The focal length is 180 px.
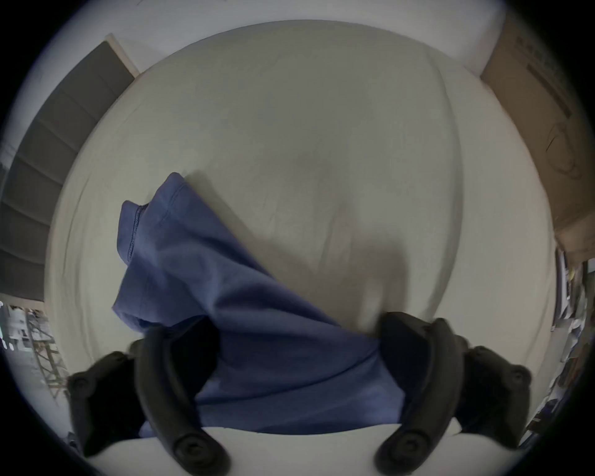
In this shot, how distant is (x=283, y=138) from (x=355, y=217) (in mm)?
72

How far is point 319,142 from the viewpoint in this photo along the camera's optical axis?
105 mm

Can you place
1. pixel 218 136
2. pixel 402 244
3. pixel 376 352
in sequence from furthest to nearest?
pixel 218 136 → pixel 402 244 → pixel 376 352

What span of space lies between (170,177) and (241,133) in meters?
0.062

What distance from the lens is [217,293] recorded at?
6.9cm

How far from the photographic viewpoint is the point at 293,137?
108 mm

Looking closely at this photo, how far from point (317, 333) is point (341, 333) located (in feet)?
0.037

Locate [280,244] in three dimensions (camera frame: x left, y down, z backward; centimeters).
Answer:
(0.9, 0.3, -9.2)

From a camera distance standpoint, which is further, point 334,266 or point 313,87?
point 313,87

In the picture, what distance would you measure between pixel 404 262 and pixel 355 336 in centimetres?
4.8

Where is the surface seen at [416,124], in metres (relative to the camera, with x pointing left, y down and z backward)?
(-0.101, -0.097, -0.106)

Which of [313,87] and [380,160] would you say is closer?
[380,160]

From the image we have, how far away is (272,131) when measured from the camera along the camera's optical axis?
0.363ft

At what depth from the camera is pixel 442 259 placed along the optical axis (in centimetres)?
8.3

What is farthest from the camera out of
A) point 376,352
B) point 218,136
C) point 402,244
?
point 218,136

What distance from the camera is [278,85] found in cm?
12.6

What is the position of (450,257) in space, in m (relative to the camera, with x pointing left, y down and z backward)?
(-0.096, 0.012, -0.083)

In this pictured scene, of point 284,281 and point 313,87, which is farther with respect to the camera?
point 313,87

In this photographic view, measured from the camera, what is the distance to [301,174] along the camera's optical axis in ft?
0.330

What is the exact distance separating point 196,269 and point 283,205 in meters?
0.057

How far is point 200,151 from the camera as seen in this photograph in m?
0.113

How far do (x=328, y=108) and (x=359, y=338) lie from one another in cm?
15.4

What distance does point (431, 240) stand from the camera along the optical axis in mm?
86
